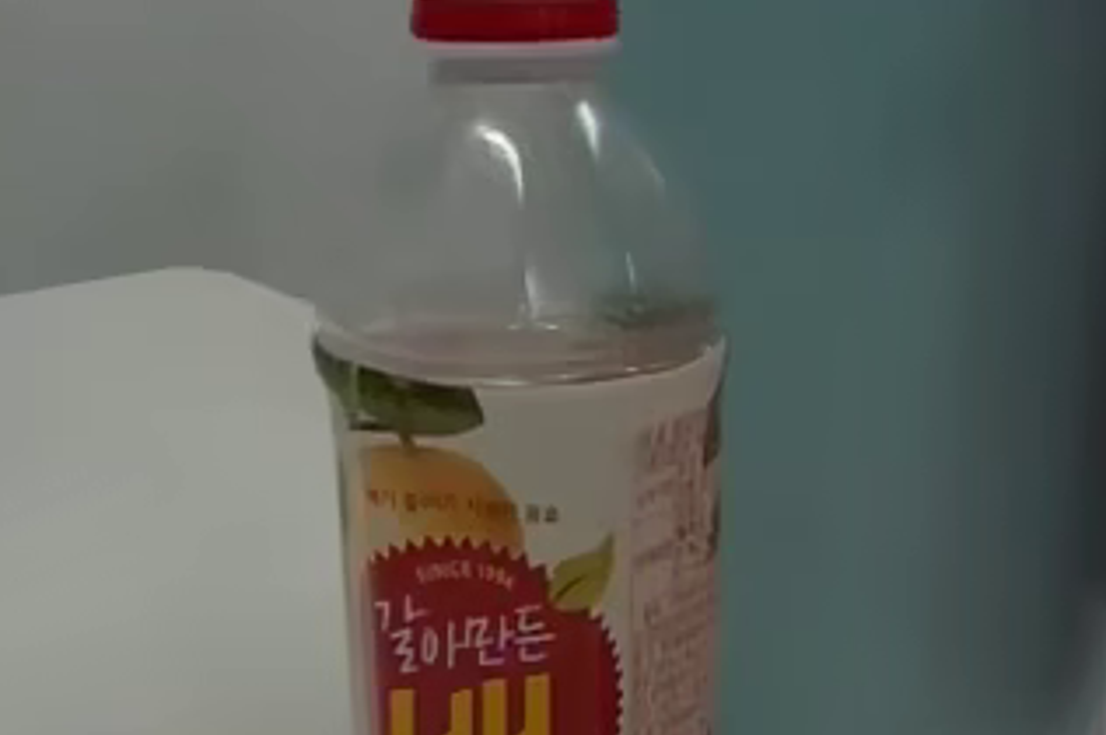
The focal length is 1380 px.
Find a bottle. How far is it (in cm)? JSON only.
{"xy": [523, 386], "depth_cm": 19.6}
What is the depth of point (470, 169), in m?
0.200
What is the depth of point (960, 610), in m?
0.312
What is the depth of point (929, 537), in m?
0.304
